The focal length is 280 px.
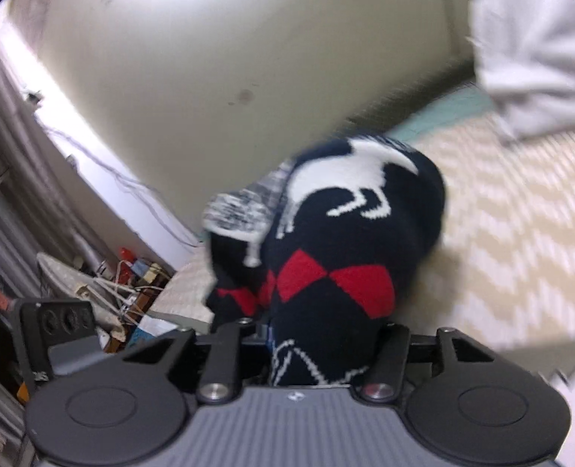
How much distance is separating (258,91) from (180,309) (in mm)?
458

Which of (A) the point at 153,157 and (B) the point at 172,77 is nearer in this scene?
(B) the point at 172,77

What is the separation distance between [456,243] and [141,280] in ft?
3.148

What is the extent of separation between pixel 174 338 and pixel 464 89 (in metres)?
0.451

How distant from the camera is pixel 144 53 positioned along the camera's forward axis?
1.714 feet

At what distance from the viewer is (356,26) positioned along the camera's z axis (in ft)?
1.172

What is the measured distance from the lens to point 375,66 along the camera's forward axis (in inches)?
15.59

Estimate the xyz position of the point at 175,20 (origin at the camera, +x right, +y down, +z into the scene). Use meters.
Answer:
(-0.244, -0.461, 0.438)

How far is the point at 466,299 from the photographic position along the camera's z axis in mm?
133

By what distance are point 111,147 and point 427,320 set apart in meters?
1.071

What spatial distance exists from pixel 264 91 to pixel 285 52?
3.87 inches

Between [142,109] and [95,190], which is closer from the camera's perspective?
[142,109]

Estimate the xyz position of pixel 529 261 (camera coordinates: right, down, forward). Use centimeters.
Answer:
(13.5, 1.4, 11.3)

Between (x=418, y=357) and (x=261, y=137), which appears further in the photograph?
(x=261, y=137)

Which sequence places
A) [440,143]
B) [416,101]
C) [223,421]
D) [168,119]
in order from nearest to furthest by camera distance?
1. [223,421]
2. [440,143]
3. [416,101]
4. [168,119]

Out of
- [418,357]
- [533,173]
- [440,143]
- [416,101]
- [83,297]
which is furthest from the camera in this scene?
[83,297]

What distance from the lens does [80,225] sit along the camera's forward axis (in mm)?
1030

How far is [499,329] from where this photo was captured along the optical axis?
0.105 m

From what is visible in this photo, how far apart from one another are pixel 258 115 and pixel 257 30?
187 millimetres

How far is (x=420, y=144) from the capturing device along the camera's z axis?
0.311 meters

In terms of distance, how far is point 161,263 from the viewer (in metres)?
0.924

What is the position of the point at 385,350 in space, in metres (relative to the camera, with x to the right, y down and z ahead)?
(0.031, 0.038, 0.081)

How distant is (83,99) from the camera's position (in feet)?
2.359
